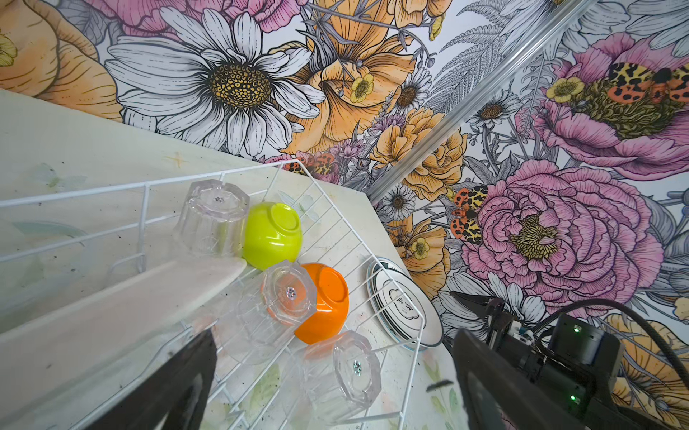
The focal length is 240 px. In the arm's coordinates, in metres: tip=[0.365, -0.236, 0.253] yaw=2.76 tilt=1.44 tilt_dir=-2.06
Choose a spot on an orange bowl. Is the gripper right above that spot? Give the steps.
Orange bowl: pixel (328, 301)
Going straight down, the gripper lands: below the picture
Offset right in the picture ≈ 0.118 m
Offset up in the picture ≈ 0.149 m
Picture right, in the arm's axes = (cos(yaw), sin(yaw)) = (cos(2.76), sin(2.76)) = (-0.928, 0.372)
Picture up, in the arm's axes = (-sin(yaw), cos(yaw)) = (-0.372, -0.928)
Move = offset right * picture right + offset up * picture up = 0.118 * (-0.928, 0.372) + 0.149 * (-0.372, -0.928) = (-0.165, -0.094) m
Goal = tip + move = (0.365, -0.236) + (-0.165, -0.094) = (0.200, -0.330) m
Distance to move = sqrt((-0.165)^2 + (-0.094)^2) = 0.190 m
Lined up (within 0.02 m)? 0.190 >= 0.02, so no
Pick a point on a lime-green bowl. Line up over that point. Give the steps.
Lime-green bowl: pixel (274, 235)
Going straight down, the gripper lands: below the picture
Offset right in the picture ≈ 0.022 m
Offset up in the picture ≈ 0.209 m
Picture right, in the arm's axes = (cos(yaw), sin(yaw)) = (cos(2.76), sin(2.76)) = (-0.928, 0.372)
Picture up, in the arm's axes = (-sin(yaw), cos(yaw)) = (-0.372, -0.928)
Move = offset right * picture right + offset up * picture up = 0.022 * (-0.928, 0.372) + 0.209 * (-0.372, -0.928) = (-0.098, -0.186) m
Goal = tip + move = (0.365, -0.236) + (-0.098, -0.186) = (0.267, -0.422) m
Distance to move = sqrt((-0.098)^2 + (-0.186)^2) = 0.210 m
Lined up before moving (within 0.02 m)? 0.210 >= 0.02, so no
